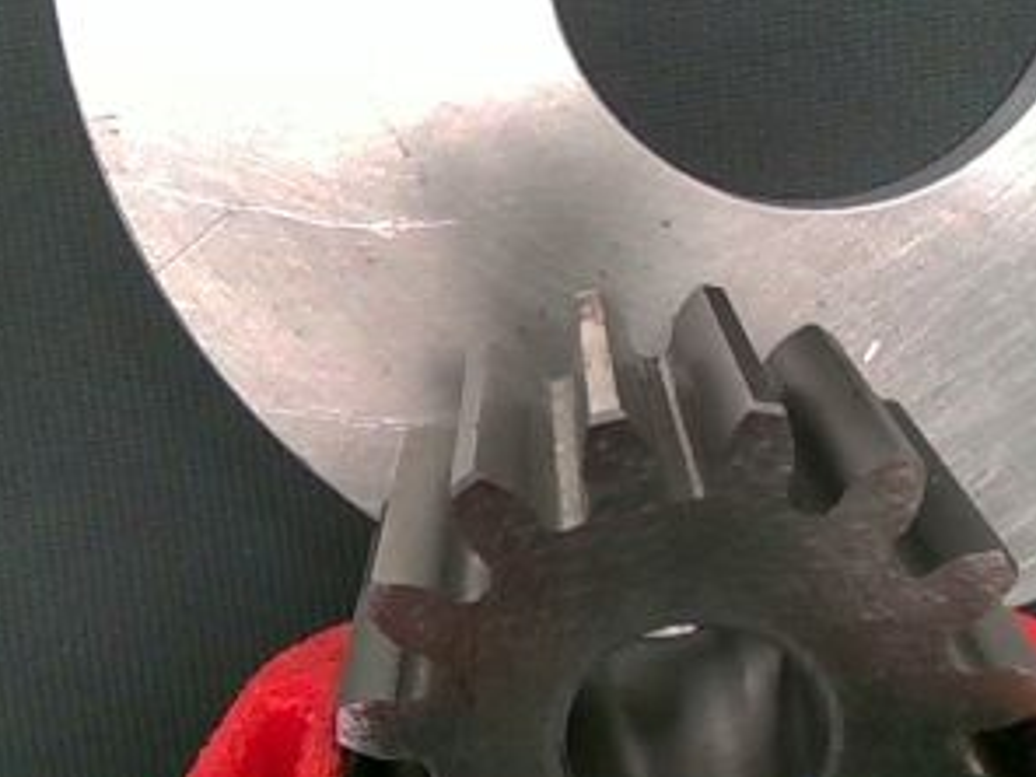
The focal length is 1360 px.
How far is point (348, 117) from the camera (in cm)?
12.0
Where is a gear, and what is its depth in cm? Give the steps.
Location: (554, 624)
Edge pixels: (371, 572), (975, 742)
Span in the image = √((975 − 371)² + (742 − 572)²) = 627 px
True span ≈ 3.6 cm
Depth = focal length × true span / span in the image = 1360 × 3.6 / 627 = 7.8 cm
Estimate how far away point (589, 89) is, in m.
0.121
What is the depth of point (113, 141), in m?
0.119
